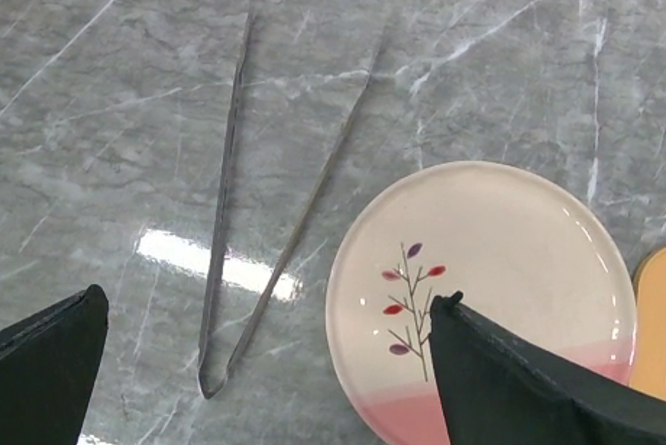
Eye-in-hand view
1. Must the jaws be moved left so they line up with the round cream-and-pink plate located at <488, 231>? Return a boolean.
false
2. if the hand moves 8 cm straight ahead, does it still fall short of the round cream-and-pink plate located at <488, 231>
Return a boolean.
true
